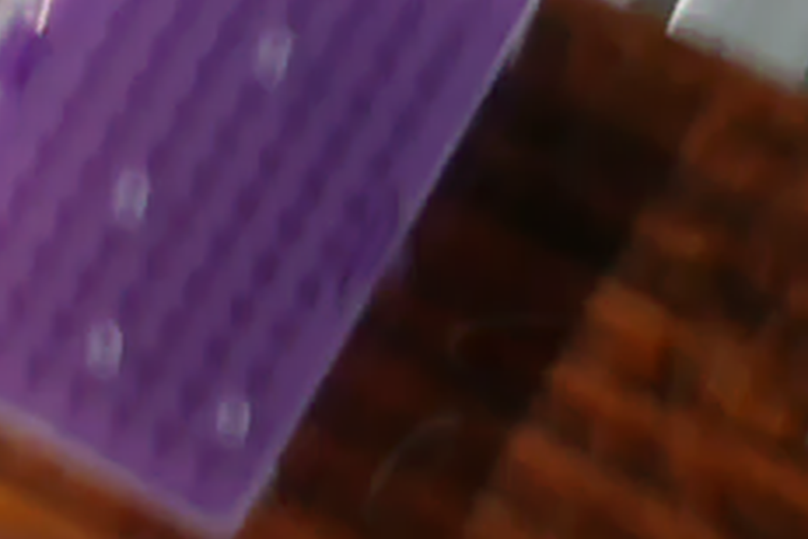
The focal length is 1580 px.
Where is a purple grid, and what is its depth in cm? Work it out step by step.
Location: (257, 68)
Edge pixels: (2, 42), (388, 262)
Span in the image = √((388 − 2)² + (262 − 42)²) = 444 px
True span ≈ 8.0 cm
Depth = focal length × true span ÷ span in the image = 1580 × 8.0 ÷ 444 = 28.5 cm
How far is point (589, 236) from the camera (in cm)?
32.9
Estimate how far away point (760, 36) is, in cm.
33.2
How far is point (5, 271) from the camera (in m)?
0.29
